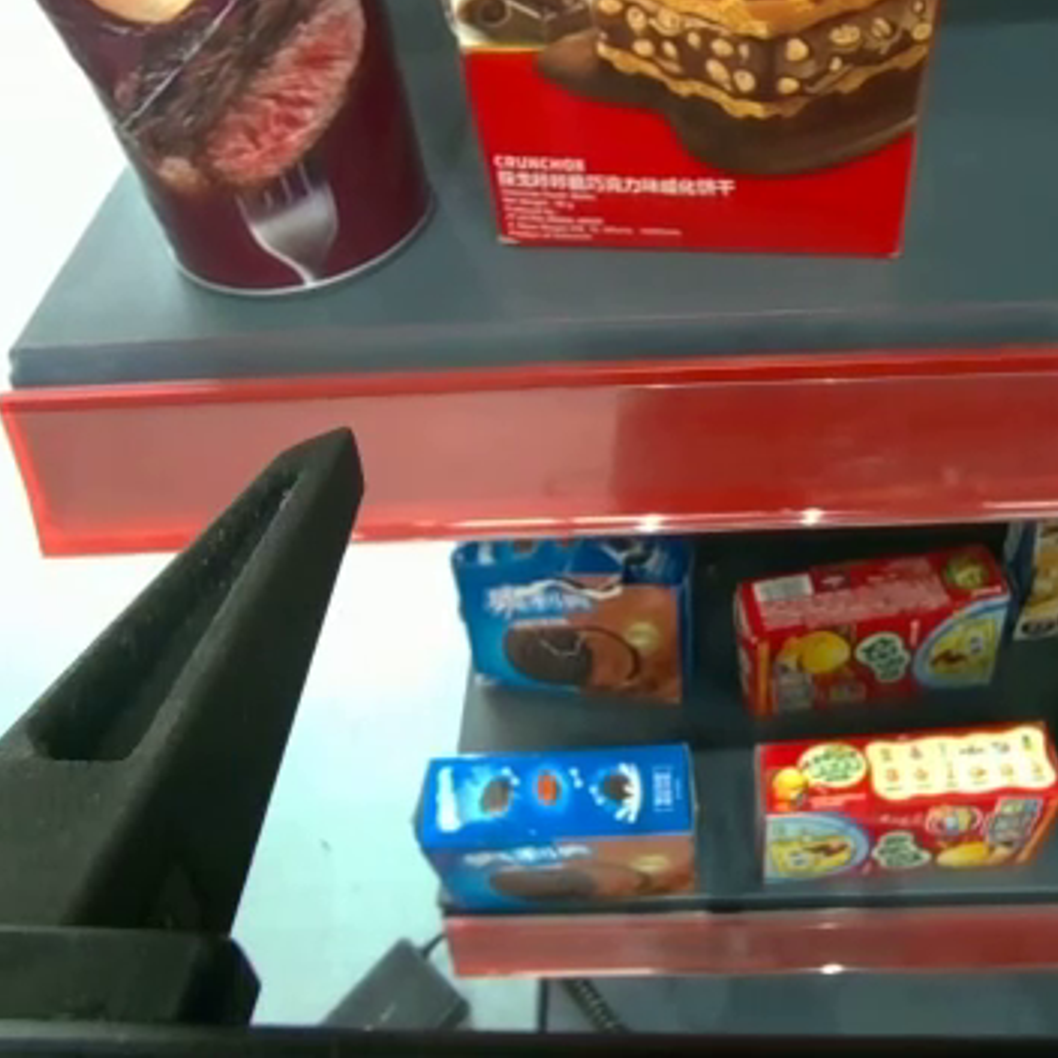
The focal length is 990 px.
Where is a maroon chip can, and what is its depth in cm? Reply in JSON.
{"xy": [238, 64], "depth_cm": 19.2}
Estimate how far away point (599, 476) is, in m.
0.227
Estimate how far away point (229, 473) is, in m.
0.227
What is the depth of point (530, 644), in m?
0.597
